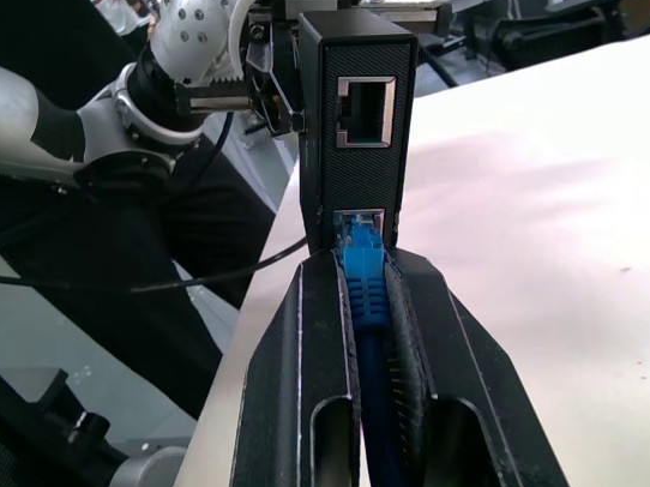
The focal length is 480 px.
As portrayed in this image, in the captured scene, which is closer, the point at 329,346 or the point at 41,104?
the point at 329,346

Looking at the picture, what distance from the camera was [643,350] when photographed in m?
0.215

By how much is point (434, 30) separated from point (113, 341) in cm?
76.0

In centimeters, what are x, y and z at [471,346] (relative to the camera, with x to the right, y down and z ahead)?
(2.1, 1.5, 6.7)

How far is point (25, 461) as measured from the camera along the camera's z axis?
0.493m

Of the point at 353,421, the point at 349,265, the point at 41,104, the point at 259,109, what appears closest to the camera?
the point at 353,421

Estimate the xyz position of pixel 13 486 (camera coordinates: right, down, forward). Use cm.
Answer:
(-31.9, 25.0, 47.4)

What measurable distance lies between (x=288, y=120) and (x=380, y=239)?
0.149 ft

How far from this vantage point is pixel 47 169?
308 millimetres

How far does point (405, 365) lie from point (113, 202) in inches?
12.98

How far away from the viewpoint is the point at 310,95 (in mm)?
103

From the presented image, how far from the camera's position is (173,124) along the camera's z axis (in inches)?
12.32

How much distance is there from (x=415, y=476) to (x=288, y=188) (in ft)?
1.353

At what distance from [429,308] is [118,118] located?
30.7cm

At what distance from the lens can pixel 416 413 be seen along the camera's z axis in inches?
2.50

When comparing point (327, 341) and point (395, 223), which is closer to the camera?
point (327, 341)

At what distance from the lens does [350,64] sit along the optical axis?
92 millimetres

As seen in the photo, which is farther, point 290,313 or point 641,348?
point 641,348

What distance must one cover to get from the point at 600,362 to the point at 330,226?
0.579 ft

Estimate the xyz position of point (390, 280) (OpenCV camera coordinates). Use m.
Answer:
(0.011, 0.006, 0.084)

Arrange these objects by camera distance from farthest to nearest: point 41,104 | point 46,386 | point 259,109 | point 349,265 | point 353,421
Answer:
point 46,386 > point 41,104 > point 259,109 > point 349,265 > point 353,421

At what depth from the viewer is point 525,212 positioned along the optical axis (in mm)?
324

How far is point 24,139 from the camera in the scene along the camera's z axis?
28.6 centimetres
